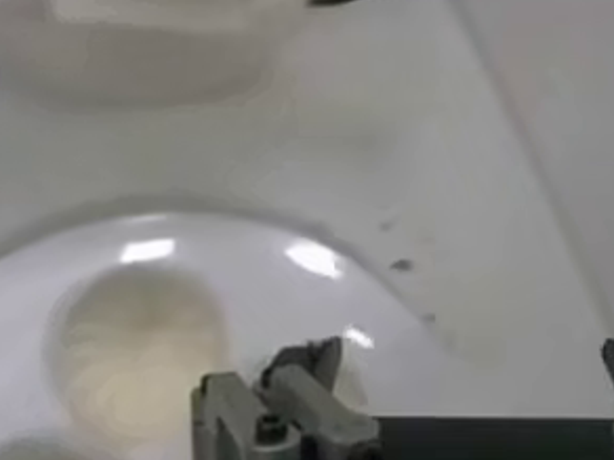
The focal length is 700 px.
the point at column 13, row 274 camera distance: 36 cm
lens-to-point at column 177, row 179 distance: 43 cm
farther from camera (the point at column 104, row 82 vs the point at column 579, row 437): the point at column 104, row 82
the point at column 215, row 82 depth (from camera): 47 cm
the point at column 177, row 179–the point at column 265, row 217 distance: 6 cm
